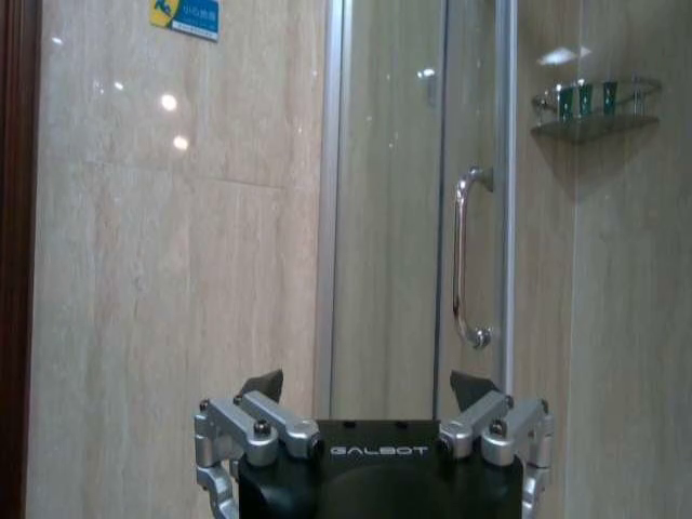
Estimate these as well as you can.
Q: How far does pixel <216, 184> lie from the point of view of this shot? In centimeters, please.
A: 69 cm
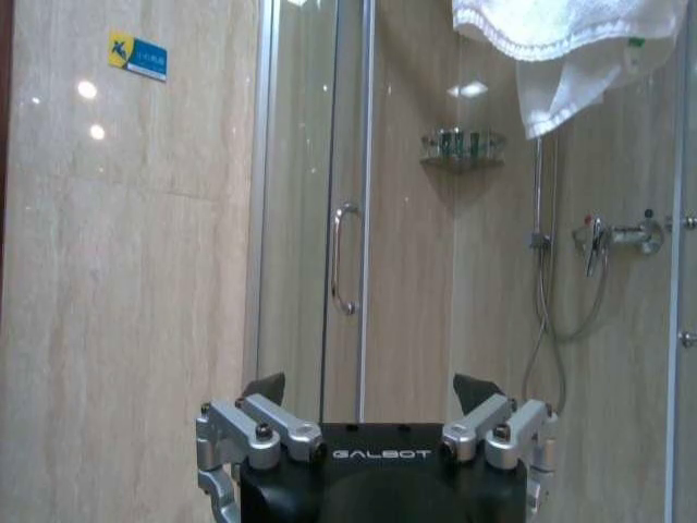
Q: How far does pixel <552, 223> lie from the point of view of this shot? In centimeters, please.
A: 111 cm
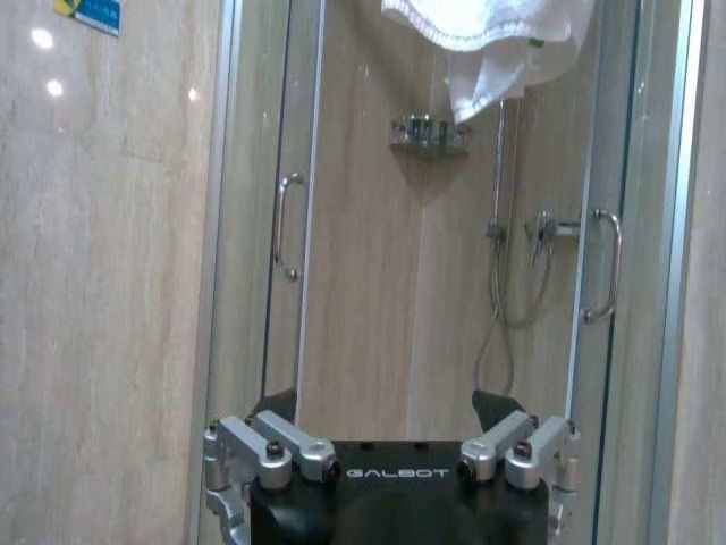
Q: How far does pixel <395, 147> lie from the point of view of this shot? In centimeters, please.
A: 141 cm
